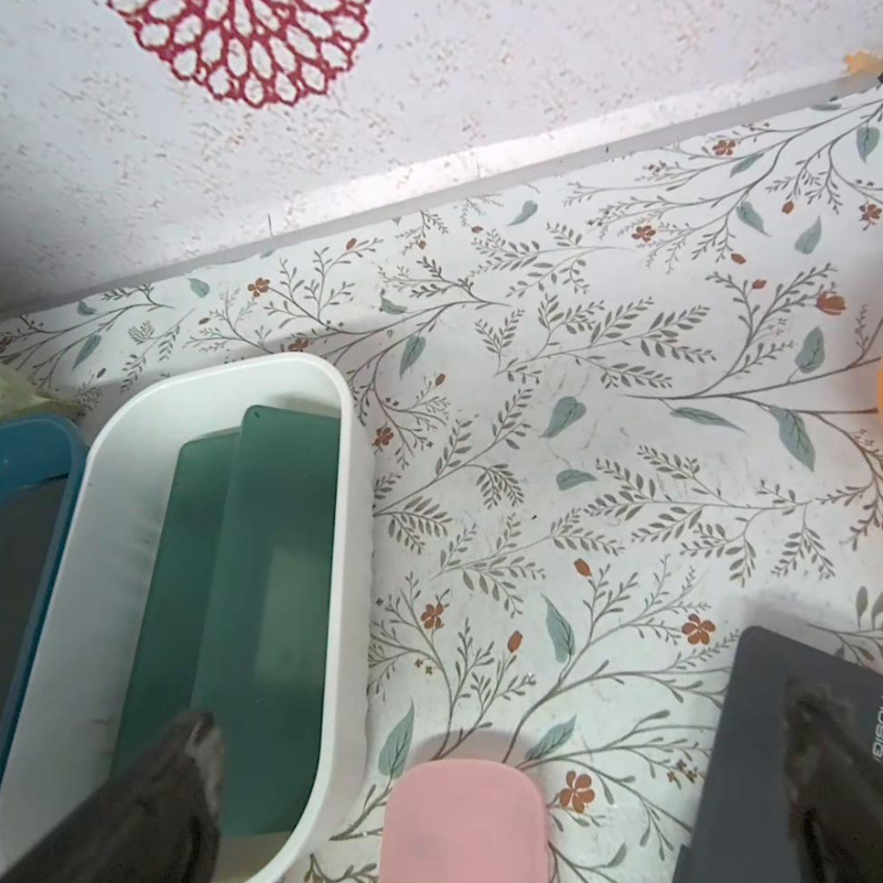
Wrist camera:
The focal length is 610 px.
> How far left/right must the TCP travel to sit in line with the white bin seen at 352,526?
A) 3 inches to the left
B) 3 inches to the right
A
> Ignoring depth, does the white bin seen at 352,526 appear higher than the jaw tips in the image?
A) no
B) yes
B
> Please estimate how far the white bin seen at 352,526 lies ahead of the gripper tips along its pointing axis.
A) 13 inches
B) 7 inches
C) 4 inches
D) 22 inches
B
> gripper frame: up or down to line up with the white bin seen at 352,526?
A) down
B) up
A
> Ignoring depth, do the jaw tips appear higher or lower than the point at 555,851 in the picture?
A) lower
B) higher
B
